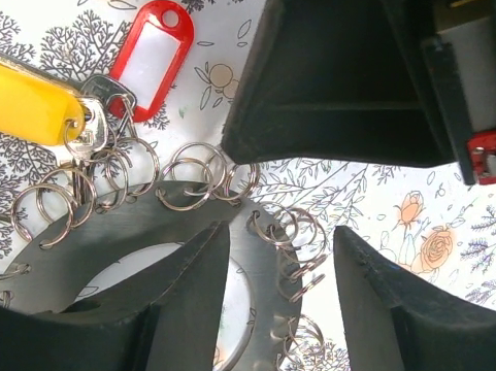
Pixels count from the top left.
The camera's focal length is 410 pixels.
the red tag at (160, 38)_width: 2.2cm
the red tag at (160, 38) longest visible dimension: 3.8cm
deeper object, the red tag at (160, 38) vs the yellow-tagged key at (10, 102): the red tag
